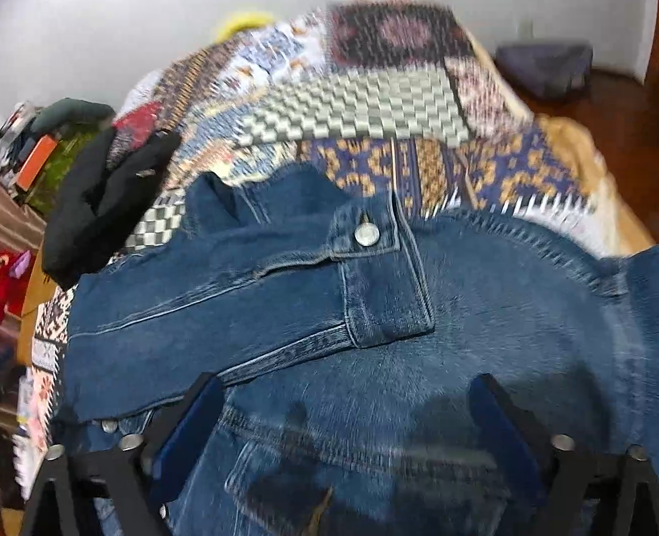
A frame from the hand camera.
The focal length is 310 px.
The surface at (353,314) lies at roughly 17.8 cm from the camera.
The surface at (207,281) sits 25.3 cm from the camera.
The depth at the denim jacket at (403,362) is 14.2 cm.
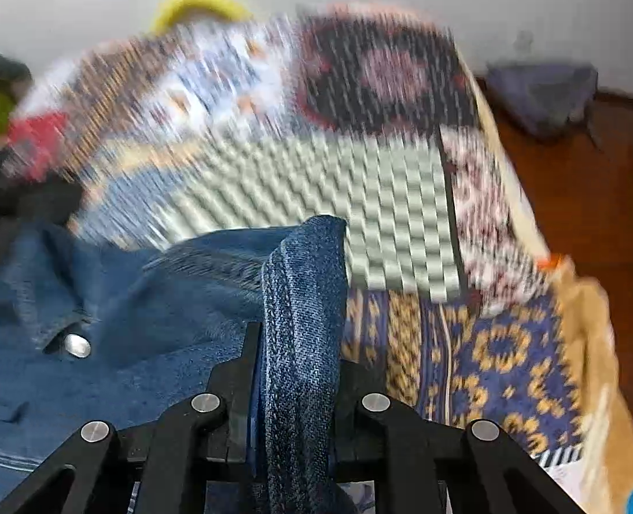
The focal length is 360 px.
The bed at (497,343) lies at roughly 21.5 cm from the camera.
The surface at (184,188) sits 32.0 cm from the camera.
The depth at the surface at (184,8) is 96.1 cm.
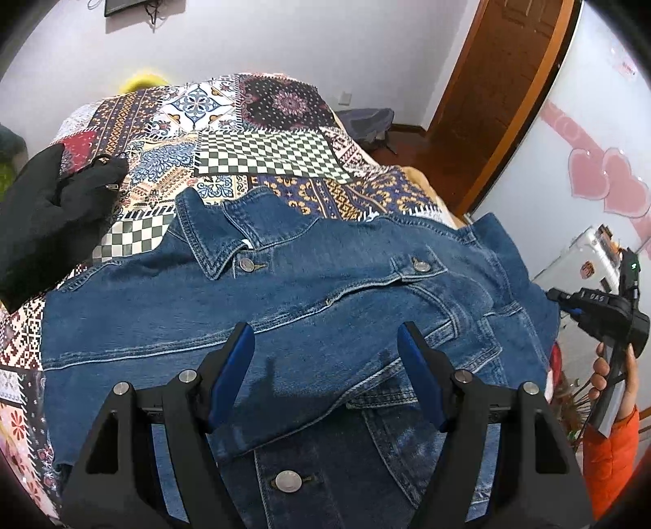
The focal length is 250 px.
The bed at (264,151) lies at roughly 39.8 cm from the camera.
The jacket at (309,318) sits 20.6 cm from the camera.
The depth at the surface at (184,444) is 4.4 cm.
